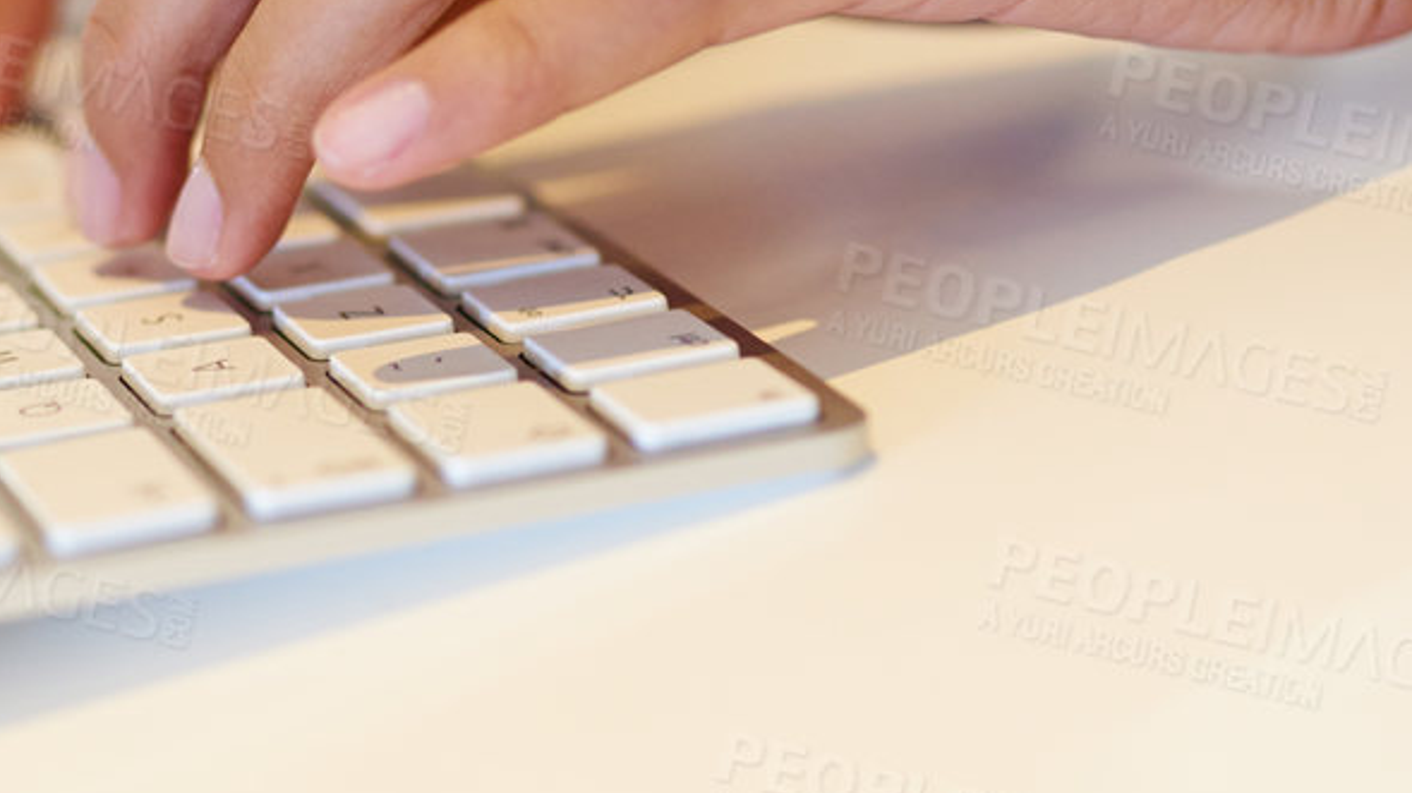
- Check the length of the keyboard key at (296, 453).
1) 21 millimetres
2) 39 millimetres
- 1)
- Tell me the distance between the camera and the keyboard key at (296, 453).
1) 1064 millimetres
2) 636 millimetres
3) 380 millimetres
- 3)
